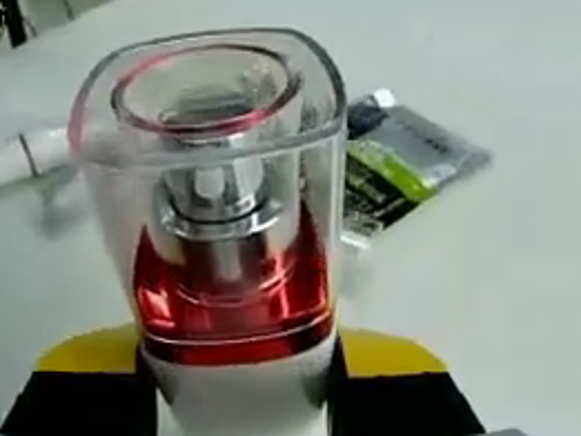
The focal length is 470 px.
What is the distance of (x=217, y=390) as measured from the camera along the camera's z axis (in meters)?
0.086

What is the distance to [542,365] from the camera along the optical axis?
8.03 inches

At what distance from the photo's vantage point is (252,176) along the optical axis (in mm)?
67

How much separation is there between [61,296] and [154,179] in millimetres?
212

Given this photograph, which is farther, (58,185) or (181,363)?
(58,185)

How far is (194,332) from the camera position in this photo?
3.12 inches

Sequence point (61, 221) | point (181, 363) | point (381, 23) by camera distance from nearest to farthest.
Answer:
point (181, 363)
point (61, 221)
point (381, 23)

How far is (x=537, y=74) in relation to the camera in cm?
42.3

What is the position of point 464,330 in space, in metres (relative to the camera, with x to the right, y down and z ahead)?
(0.088, 0.060, 0.225)

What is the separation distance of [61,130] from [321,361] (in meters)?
0.299

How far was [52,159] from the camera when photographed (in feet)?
1.018

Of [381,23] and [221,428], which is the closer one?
[221,428]

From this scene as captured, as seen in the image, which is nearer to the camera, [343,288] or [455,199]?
[343,288]

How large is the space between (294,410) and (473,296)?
0.571 feet

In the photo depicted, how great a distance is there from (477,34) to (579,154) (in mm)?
245

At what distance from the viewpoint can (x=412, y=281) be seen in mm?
250

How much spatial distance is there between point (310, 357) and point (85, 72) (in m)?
0.465

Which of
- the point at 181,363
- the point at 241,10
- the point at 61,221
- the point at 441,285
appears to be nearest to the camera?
the point at 181,363

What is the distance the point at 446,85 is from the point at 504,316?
25.2 centimetres

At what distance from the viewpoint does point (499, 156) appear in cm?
32.6

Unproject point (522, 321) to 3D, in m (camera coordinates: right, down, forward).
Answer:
(0.121, 0.059, 0.225)

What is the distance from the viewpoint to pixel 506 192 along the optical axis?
29.8cm

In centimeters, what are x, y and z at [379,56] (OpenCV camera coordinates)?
(9.3, -16.1, 45.7)
